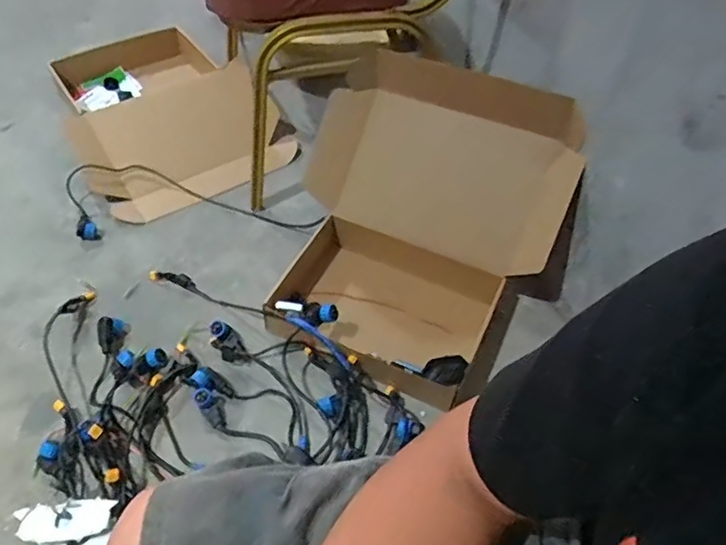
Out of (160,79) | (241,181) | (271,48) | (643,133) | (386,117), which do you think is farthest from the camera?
(160,79)

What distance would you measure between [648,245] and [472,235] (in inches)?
16.91

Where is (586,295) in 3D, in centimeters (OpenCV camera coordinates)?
(40.5, 4.2, 106.7)

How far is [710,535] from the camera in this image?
0.327 meters

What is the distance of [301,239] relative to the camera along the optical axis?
3.901 feet

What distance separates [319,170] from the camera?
1.299m

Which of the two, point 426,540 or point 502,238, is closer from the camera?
point 426,540

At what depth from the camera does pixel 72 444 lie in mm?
844

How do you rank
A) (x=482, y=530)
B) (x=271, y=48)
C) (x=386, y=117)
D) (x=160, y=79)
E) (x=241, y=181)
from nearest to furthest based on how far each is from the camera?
(x=482, y=530)
(x=271, y=48)
(x=386, y=117)
(x=241, y=181)
(x=160, y=79)

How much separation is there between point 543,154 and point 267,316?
572 millimetres

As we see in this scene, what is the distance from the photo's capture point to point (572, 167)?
977mm

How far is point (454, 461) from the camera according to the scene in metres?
0.390

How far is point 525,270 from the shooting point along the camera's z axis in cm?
113.9

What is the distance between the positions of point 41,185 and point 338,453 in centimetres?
87.7

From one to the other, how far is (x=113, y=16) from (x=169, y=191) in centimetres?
80.0

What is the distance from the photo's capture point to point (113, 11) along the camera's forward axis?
1.706 metres

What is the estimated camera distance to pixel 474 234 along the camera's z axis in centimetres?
129.3

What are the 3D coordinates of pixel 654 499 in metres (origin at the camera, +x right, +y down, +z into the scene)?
(0.168, 0.131, 0.338)

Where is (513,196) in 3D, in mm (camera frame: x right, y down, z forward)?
(295, -149, 1155)

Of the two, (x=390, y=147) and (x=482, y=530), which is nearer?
(x=482, y=530)

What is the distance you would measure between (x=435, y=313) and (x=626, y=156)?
0.412 m

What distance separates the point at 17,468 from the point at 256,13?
0.833 m

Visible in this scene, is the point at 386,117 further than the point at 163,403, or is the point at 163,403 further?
the point at 386,117
